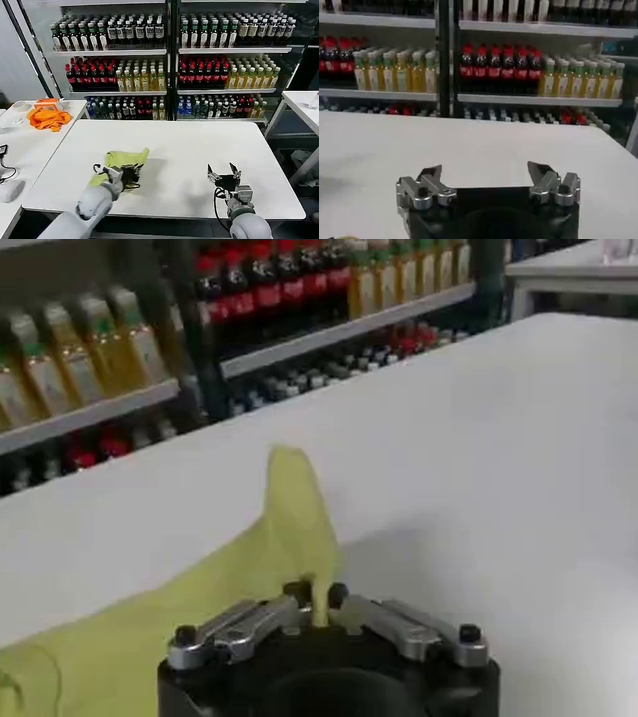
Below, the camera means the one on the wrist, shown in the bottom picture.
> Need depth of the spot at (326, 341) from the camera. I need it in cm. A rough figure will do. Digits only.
118
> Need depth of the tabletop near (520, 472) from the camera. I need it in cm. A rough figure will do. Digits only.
39
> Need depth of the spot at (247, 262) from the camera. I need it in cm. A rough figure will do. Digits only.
104
